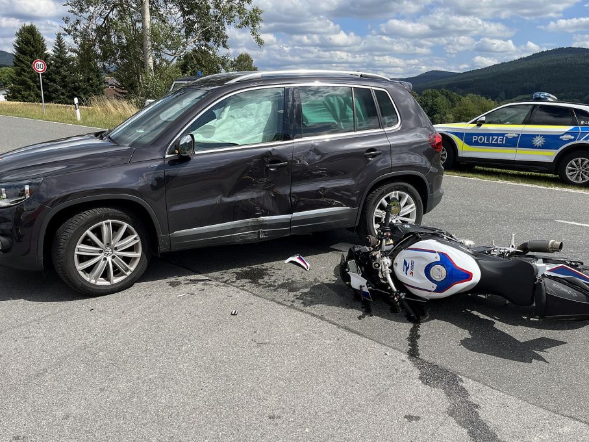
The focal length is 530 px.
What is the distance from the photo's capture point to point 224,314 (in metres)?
4.11

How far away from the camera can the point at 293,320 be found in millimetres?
4029

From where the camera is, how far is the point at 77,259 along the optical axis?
4214mm

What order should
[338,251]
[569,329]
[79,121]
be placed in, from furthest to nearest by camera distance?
1. [79,121]
2. [338,251]
3. [569,329]

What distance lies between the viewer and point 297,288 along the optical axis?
184 inches

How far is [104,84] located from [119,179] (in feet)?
270

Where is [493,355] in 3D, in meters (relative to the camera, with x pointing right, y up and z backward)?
(1.32, -0.89, -3.54)

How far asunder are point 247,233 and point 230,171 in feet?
1.95

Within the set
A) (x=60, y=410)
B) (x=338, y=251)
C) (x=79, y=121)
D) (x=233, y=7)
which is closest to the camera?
(x=60, y=410)

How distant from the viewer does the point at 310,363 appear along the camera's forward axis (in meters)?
3.40

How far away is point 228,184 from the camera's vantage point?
4618mm

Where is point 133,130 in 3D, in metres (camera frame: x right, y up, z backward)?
(-1.52, 0.85, -4.98)

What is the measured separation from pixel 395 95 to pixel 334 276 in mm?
2104

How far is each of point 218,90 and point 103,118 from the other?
19631 mm

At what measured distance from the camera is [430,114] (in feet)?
103

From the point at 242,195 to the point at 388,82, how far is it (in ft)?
7.17

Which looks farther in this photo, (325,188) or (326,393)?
(325,188)

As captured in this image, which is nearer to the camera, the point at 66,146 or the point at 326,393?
the point at 326,393

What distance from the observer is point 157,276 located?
193 inches

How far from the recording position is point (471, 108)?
60508 mm

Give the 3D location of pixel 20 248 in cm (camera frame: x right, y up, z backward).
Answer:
(-211, -21, -407)

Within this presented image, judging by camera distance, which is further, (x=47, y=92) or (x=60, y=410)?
(x=47, y=92)

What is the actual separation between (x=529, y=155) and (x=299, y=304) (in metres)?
8.43
